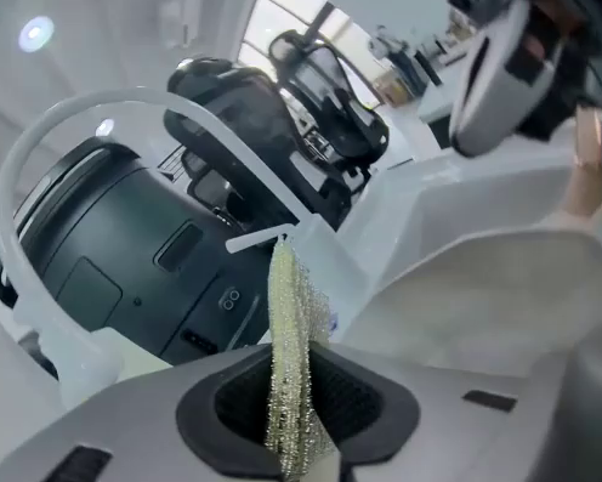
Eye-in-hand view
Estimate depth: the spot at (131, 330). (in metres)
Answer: 0.249m
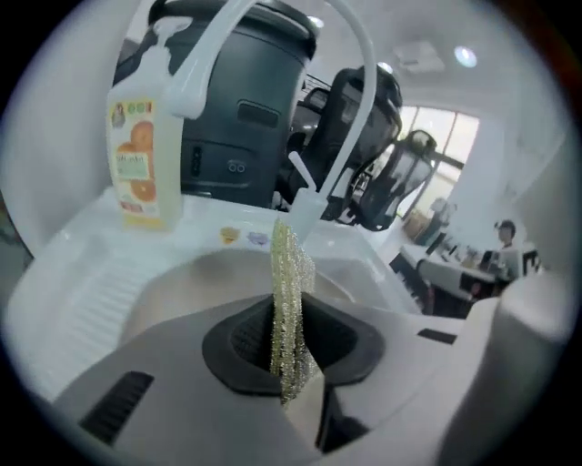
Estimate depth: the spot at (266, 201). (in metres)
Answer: 0.531m
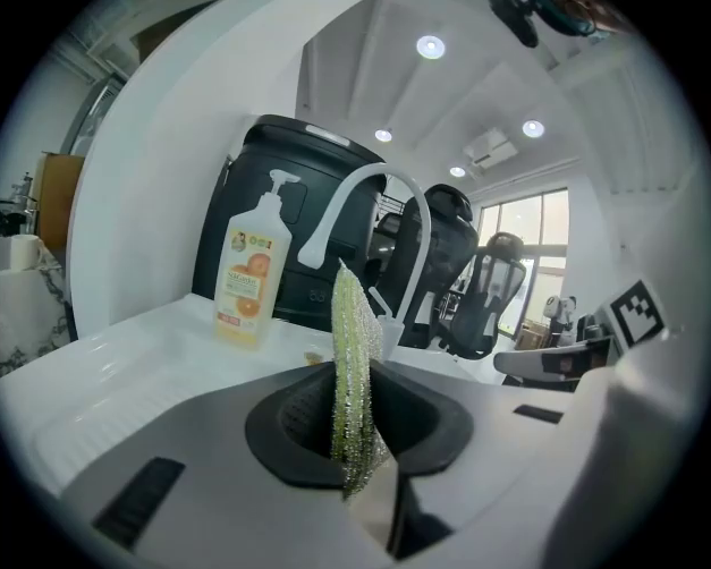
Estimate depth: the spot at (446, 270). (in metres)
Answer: 0.767m
